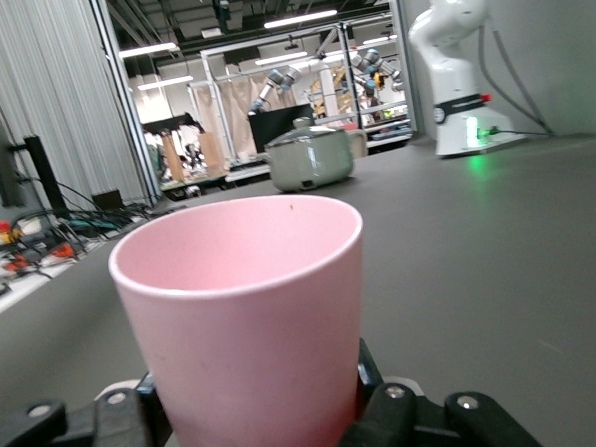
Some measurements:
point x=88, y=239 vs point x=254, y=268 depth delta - 983 millimetres
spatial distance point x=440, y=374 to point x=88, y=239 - 1144 millimetres
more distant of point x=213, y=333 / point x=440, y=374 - point x=440, y=374
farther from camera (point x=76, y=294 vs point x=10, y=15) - point x=10, y=15
